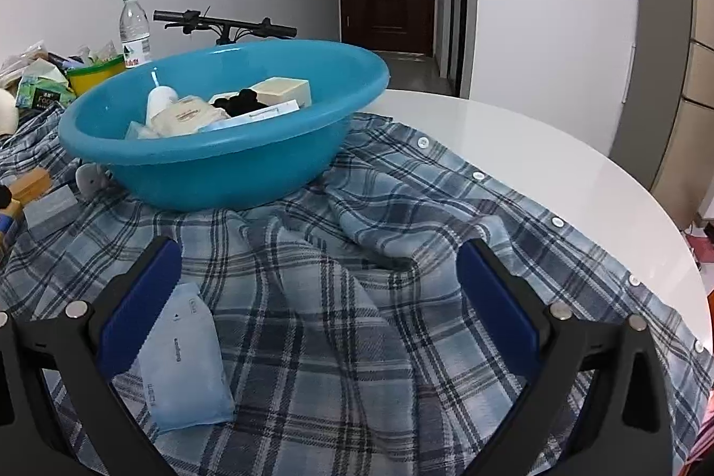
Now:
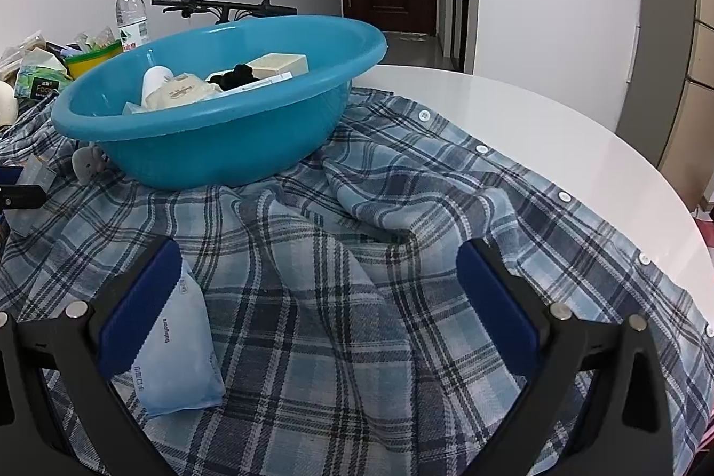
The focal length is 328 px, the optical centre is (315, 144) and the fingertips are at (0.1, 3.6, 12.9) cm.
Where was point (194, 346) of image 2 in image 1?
[205, 365]
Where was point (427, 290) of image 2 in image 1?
[425, 312]
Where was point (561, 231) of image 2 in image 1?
[554, 256]
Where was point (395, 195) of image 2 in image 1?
[396, 223]
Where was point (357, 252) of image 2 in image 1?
[362, 278]
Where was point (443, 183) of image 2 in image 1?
[442, 213]
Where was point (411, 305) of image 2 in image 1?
[411, 327]
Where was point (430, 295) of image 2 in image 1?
[429, 317]
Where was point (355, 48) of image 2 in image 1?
[357, 77]
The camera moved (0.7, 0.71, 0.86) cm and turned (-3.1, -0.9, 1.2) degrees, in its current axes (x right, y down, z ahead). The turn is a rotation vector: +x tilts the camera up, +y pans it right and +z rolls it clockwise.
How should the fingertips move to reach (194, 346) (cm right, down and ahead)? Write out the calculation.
Same point in image 1: (205, 365)
Lens distortion: large, but it has little effect on this depth
Without the rotation = (205, 365) rotated by (3.1, 0.9, -1.2) degrees = (219, 341)
Shift in x = 219 − 194 = 25 px
Pixels from centre = 219 − 315 = -96 px
Depth = (focal length × move right − pixels from centre × move ahead) / shift = (328 × 0.7 − (-96) × 0.86) / 25 = (229.6 − (-82.56)) / 25 = 312.16 / 25 = 12.5 cm
Right of the camera ≈ -5.7 cm
Down from the camera ≈ 9.5 cm
From the fingertips = (right, down, depth) − fingertips = (-5.7, 9.5, 12.5) − (0.1, 3.6, 12.9) = (-5.8, 5.9, -0.4) cm
Between the fingers? no
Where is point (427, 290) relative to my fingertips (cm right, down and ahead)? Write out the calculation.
Same point in image 1: (425, 312)
Lens distortion: too large to triangulate
Depth by eye ≈ 14.7 cm
Right of the camera ≈ 5.6 cm
Down from the camera ≈ 7.4 cm
From the fingertips = (right, down, depth) − fingertips = (5.6, 7.4, 14.7) − (0.1, 3.6, 12.9) = (5.5, 3.8, 1.8) cm
Between the fingers? no
